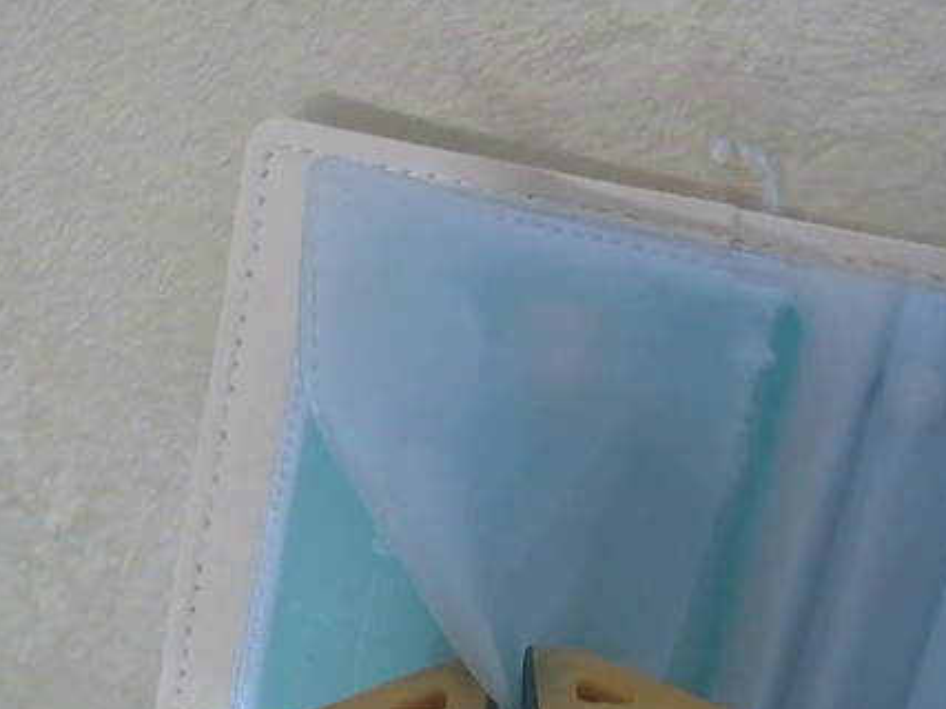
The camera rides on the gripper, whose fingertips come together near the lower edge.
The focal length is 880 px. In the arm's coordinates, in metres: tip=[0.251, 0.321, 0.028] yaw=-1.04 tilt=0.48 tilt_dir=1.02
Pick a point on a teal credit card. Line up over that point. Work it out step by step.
Teal credit card: at (320, 617)
Going straight down, the gripper lands at: (531, 666)
Offset right in the picture ≈ -0.028 m
Offset up in the picture ≈ 0.003 m
Picture right, in the arm's axes = (cos(yaw), sin(yaw)) = (cos(-1.04), sin(-1.04)) = (0.506, -0.862)
Picture up, in the arm's axes = (-sin(yaw), cos(yaw)) = (0.862, 0.506)
Move = offset right × picture right + offset up × picture up = -0.028 × (0.506, -0.862) + 0.003 × (0.862, 0.506) = (-0.012, 0.026) m
New position = tip + move = (0.251, 0.321) + (-0.012, 0.026) = (0.239, 0.347) m
Distance to move = √((-0.012)² + 0.026²) = 0.029 m
Lined up before moving (within 0.02 m)? 0.029 ≥ 0.02, so no
